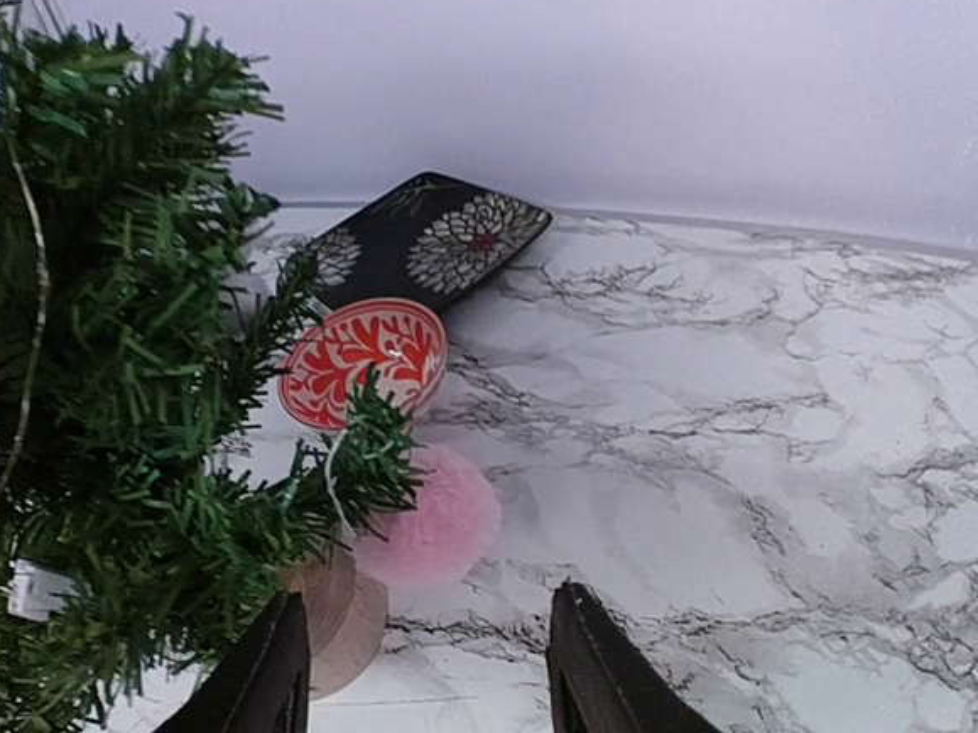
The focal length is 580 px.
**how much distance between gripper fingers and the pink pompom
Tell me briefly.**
Looks like 4.5 inches.

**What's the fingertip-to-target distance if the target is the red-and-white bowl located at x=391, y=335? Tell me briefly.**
Approximately 12.9 inches.

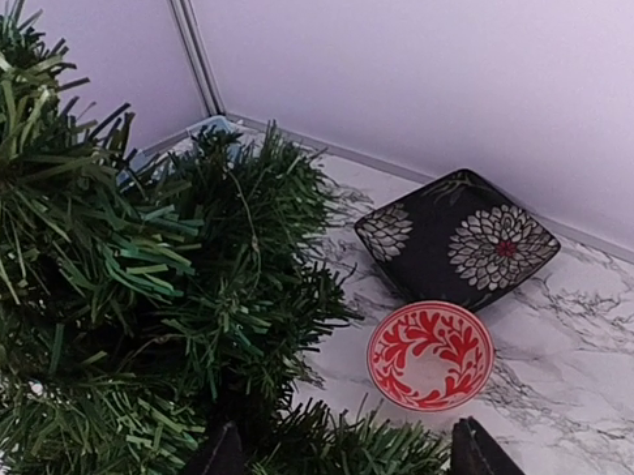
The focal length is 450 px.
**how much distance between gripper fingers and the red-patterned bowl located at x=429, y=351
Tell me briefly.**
Looks like 14.1 inches.

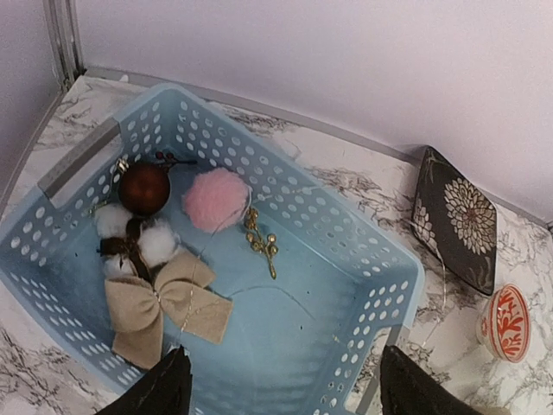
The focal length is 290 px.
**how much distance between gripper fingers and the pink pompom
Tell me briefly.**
Looks like 6.7 inches.

